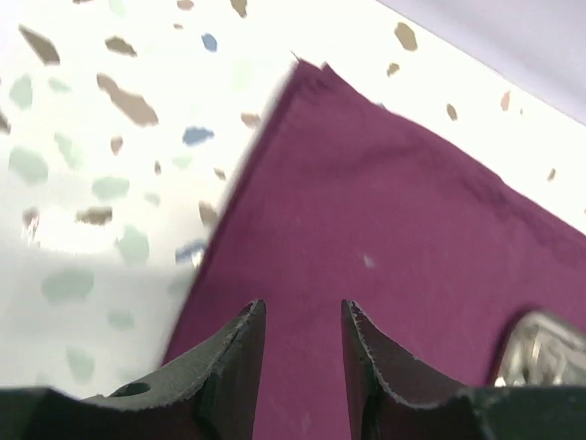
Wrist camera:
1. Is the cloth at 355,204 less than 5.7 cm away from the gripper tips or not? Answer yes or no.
no
